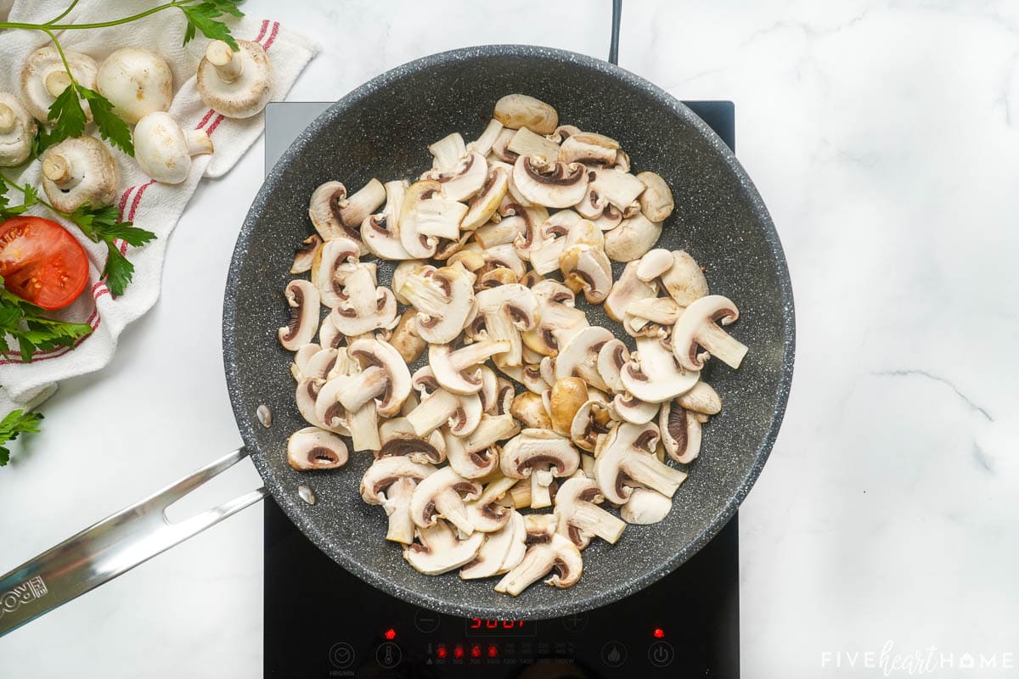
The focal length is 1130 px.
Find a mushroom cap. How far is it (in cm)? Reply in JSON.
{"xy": [549, 182], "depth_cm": 66.5}
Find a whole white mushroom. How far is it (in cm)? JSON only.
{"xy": [167, 148], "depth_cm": 68.3}
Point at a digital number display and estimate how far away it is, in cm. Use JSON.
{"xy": [499, 627], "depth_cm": 66.3}
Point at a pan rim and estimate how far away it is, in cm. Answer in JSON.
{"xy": [781, 289], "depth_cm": 60.5}
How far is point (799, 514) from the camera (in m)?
0.699
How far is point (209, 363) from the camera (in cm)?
70.7
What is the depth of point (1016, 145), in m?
0.712
